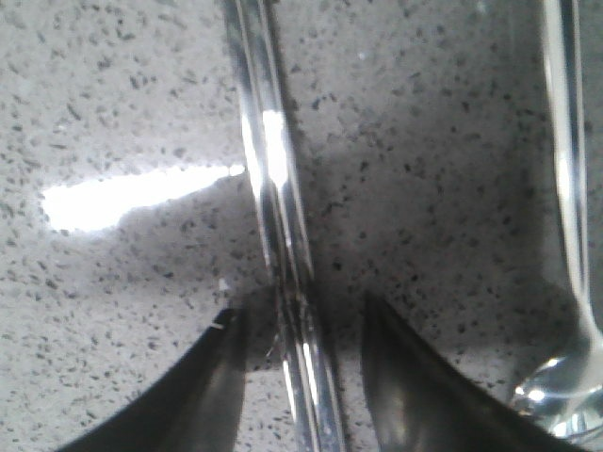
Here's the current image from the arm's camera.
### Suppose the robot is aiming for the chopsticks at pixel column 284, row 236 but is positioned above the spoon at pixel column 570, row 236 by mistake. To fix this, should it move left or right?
Left

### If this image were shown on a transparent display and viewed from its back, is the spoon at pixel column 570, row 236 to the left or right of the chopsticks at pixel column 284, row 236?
Left

